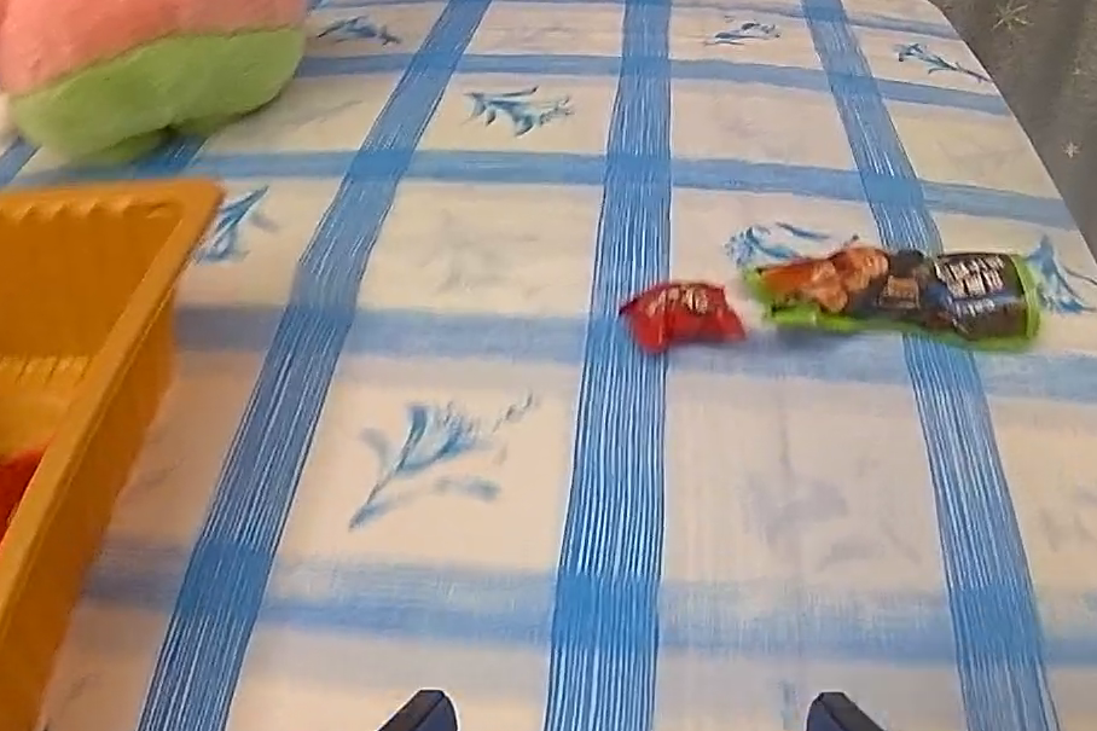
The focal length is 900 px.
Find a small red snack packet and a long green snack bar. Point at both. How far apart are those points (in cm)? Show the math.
Small red snack packet: at (683, 314), depth ~ 30.6 cm
Long green snack bar: at (900, 294), depth ~ 30.9 cm
Offset in the image plane ~ 8.0 cm
Depth offset = 30.9 - 30.6 = 0.3 cm
Total distance = sqrt(offset in the image plane**2 + depth offset**2) = sqrt(8.0**2 + 0.3**2) = 8.0 cm
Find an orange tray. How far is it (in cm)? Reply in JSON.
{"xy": [91, 402], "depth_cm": 20.4}
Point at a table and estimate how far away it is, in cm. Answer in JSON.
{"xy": [779, 511], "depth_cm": 27.2}
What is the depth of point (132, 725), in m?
0.22
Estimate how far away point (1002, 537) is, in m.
0.27
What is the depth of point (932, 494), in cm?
27.8
